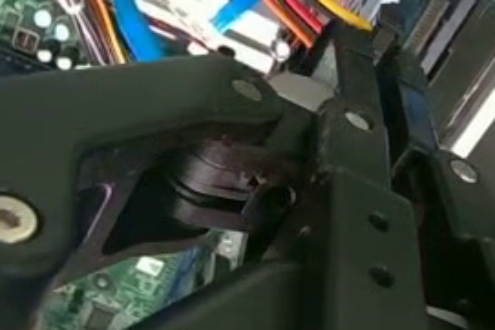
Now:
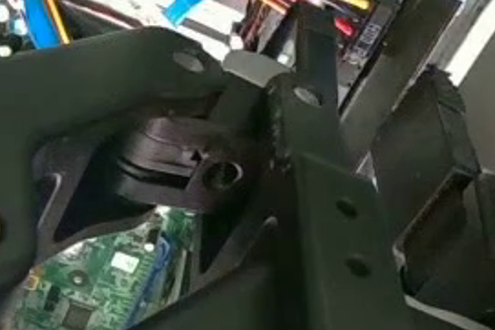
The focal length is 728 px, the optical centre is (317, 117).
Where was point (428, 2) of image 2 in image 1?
[491, 15]
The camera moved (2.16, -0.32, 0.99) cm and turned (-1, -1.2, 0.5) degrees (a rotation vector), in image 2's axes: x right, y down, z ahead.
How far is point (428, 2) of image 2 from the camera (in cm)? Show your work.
Same point in image 1: (491, 15)
Lens distortion: small
With the camera's turn undone = (491, 15) rotated by (1, 1.2, -0.5) degrees = (507, 0)
Shift in x = 507 - 428 = 79 px
Pixels from centre = 507 - 317 = 190 px
Depth = (focal length × move right - pixels from centre × move ahead) / shift = (728 × 2.16 - 190 × 0.99) / 79 = (1572.48 - 188.1) / 79 = 1384.38 / 79 = 17.5 cm
